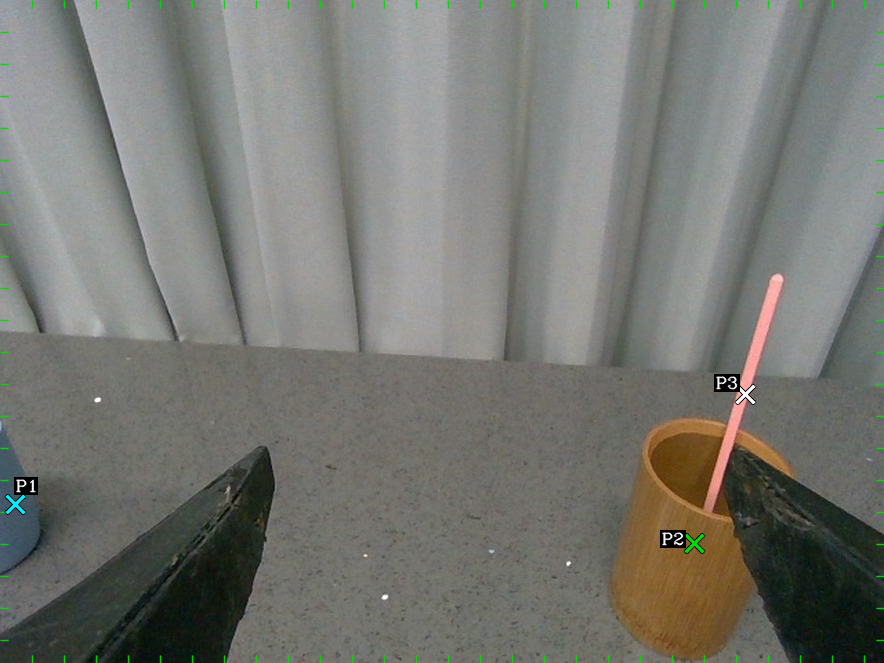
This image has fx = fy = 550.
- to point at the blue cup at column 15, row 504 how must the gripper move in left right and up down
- Move 31.5 cm to the left and 23.0 cm down to align with the blue cup at column 15, row 504.
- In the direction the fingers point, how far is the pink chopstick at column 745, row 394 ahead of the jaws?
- It's 18.7 cm.
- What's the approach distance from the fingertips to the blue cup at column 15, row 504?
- 20.2 cm more.
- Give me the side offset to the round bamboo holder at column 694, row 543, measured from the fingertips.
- Estimate: 12.5 cm to the right.
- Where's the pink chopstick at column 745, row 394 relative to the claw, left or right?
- Right!
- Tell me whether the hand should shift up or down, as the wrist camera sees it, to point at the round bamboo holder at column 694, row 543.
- That's a move down.
